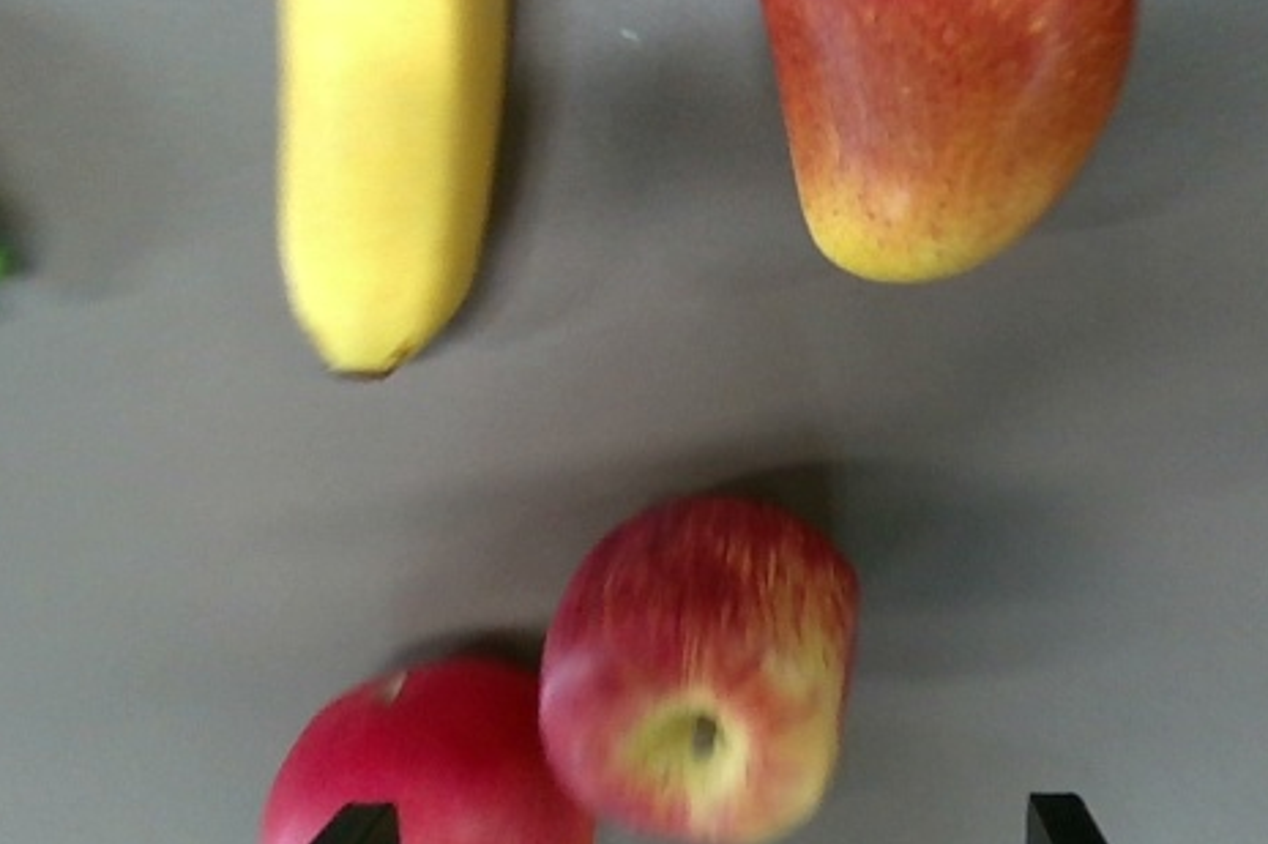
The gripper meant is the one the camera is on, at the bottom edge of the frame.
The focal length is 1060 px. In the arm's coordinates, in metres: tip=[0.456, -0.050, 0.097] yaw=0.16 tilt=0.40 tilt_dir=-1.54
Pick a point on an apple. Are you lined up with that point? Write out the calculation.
Apple: pixel (700, 670)
Where the gripper would land: (747, 619)
Offset right in the image ≈ -0.009 m
Offset up in the image ≈ -0.006 m
Image right, in the arm's axes = (cos(yaw), sin(yaw)) = (cos(0.16), sin(0.16)) = (0.987, 0.159)
Image up, in the arm's axes = (-sin(yaw), cos(yaw)) = (-0.159, 0.987)
Move = offset right · image right + offset up · image up = -0.009 · (0.987, 0.159) + (-0.006) · (-0.159, 0.987) = (-0.008, -0.007) m
Goal = tip + move = (0.456, -0.050) + (-0.008, -0.007) = (0.448, -0.057) m
Distance to move = √((-0.008)² + (-0.007)²) = 0.011 m
Lined up (within 0.02 m)? 0.011 < 0.02, so yes
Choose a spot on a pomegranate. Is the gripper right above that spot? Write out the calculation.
Pomegranate: pixel (438, 823)
Where the gripper would land: (747, 619)
Offset right in the image ≈ -0.069 m
Offset up in the image ≈ -0.053 m
Image right, in the arm's axes = (cos(yaw), sin(yaw)) = (cos(0.16), sin(0.16)) = (0.987, 0.159)
Image up, in the arm's axes = (-sin(yaw), cos(yaw)) = (-0.159, 0.987)
Move = offset right · image right + offset up · image up = -0.069 · (0.987, 0.159) + (-0.053) · (-0.159, 0.987) = (-0.060, -0.063) m
Goal = tip + move = (0.456, -0.050) + (-0.060, -0.063) = (0.396, -0.113) m
Distance to move = √((-0.060)² + (-0.063)²) = 0.087 m
Lined up (within 0.02 m)? 0.087 ≥ 0.02, so no
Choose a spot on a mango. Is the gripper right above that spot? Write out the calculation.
Mango: pixel (944, 1)
Where the gripper would land: (747, 619)
Offset right in the image ≈ 0.033 m
Offset up in the image ≈ 0.114 m
Image right, in the arm's axes = (cos(yaw), sin(yaw)) = (cos(0.16), sin(0.16)) = (0.987, 0.159)
Image up, in the arm's axes = (-sin(yaw), cos(yaw)) = (-0.159, 0.987)
Move = offset right · image right + offset up · image up = 0.033 · (0.987, 0.159) + 0.114 · (-0.159, 0.987) = (0.014, 0.118) m
Goal = tip + move = (0.456, -0.050) + (0.014, 0.118) = (0.470, 0.068) m
Distance to move = √(0.014² + 0.118²) = 0.119 m
Lined up (within 0.02 m)? 0.119 ≥ 0.02, so no
